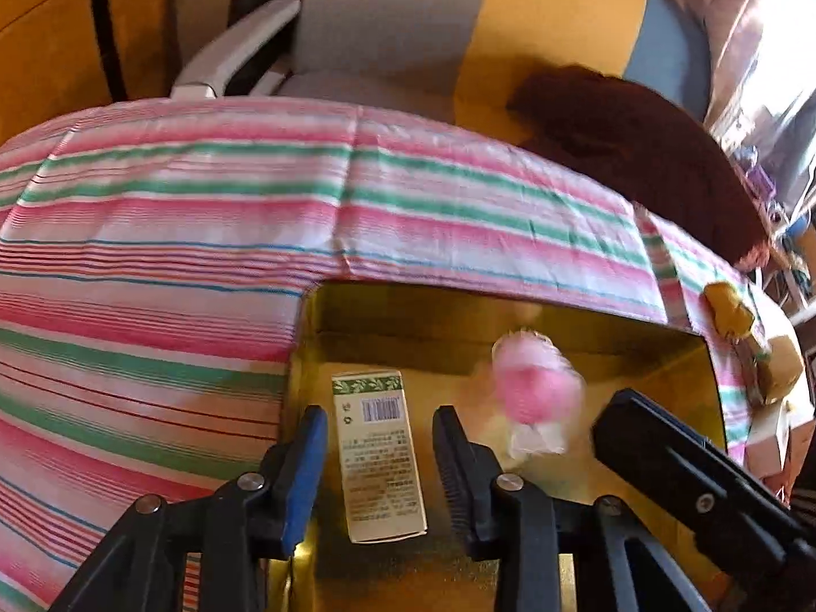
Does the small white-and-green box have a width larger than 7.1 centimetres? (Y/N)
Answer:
N
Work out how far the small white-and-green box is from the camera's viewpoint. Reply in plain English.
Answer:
Close to 13.0 centimetres.
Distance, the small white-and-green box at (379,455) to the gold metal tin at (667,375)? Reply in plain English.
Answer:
They're about 23.6 centimetres apart.
